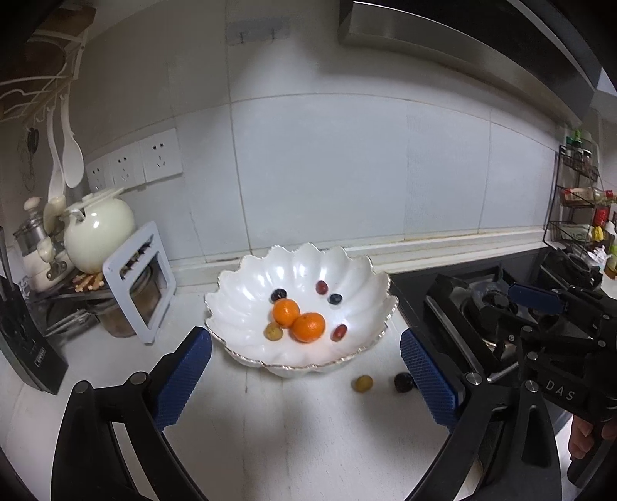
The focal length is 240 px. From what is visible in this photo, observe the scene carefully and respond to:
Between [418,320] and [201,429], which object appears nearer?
[201,429]

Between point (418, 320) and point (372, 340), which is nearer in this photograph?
point (372, 340)

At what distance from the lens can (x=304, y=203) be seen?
1.470 ft

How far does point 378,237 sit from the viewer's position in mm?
504

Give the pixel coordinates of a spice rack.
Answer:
[579,200]

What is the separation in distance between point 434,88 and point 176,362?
1.872 feet

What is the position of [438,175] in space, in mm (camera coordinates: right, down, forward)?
(292, -191, 439)

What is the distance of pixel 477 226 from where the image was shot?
20.39 inches

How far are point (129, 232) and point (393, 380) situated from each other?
485 mm

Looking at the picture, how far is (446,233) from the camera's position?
51.9 cm

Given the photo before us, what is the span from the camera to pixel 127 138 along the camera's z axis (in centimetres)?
32.3

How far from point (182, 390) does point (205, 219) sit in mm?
417

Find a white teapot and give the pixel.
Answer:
[98, 231]

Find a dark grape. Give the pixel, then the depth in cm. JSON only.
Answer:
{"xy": [403, 381], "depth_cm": 24.8}

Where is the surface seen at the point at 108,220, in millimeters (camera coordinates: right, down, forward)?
(-328, -68, 287)

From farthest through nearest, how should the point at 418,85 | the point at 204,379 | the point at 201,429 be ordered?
the point at 418,85
the point at 204,379
the point at 201,429

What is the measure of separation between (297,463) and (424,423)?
0.508ft

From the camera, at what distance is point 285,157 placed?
0.399 m

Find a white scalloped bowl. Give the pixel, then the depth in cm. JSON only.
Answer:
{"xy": [246, 284], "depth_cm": 41.5}

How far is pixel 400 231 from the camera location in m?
0.503

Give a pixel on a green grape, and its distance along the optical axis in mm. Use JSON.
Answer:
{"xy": [273, 331], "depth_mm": 328}

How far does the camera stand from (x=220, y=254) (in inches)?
19.03
